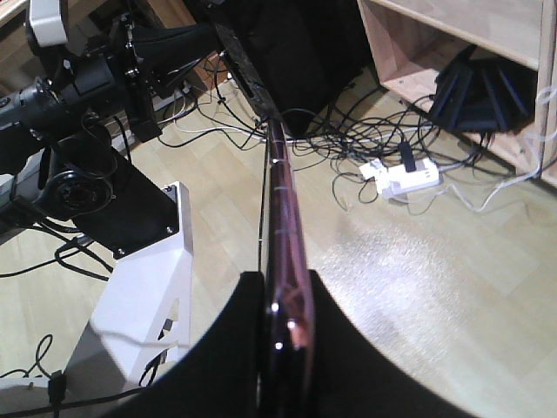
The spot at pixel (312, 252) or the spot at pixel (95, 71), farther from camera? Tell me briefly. The spot at pixel (312, 252) lies farther out.
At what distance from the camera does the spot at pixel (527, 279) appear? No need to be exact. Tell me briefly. It's about 1.07 meters away.
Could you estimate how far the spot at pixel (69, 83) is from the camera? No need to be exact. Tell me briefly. Approximately 0.37 meters.
